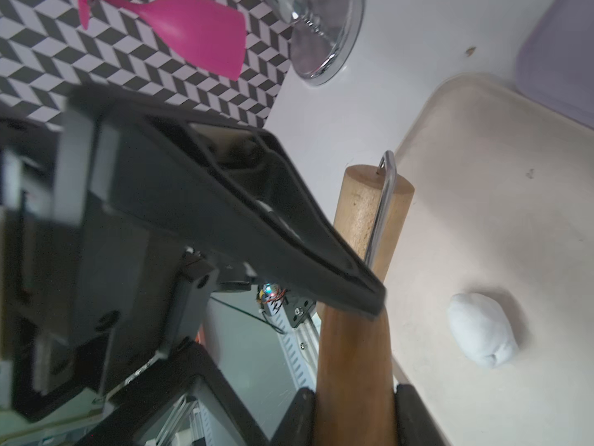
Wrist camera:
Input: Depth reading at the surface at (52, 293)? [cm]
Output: 8.8 cm.
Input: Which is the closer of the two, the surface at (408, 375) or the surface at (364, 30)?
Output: It's the surface at (408, 375).
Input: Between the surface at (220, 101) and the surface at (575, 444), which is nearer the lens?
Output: The surface at (575, 444).
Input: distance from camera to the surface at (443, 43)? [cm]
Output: It's 28.5 cm away.
